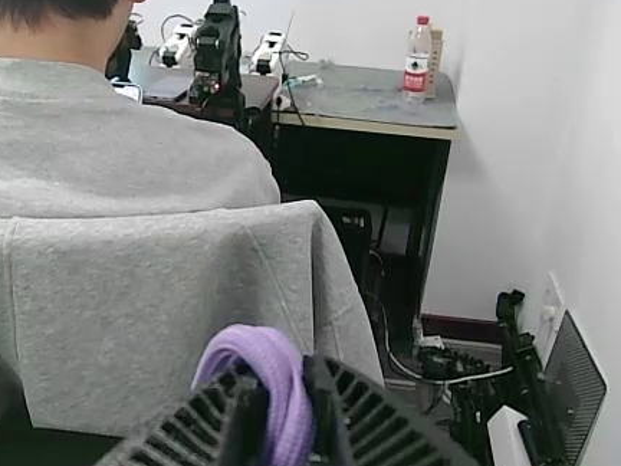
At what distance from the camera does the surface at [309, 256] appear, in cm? The depth is 62 cm.
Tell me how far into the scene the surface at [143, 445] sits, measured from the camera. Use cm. Estimated at 10 cm.
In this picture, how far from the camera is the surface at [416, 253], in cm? Its depth is about 218 cm.
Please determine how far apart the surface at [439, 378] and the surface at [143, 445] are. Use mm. 1947 mm
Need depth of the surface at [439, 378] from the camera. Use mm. Approximately 1958 mm.
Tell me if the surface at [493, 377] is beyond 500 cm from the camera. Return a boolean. False
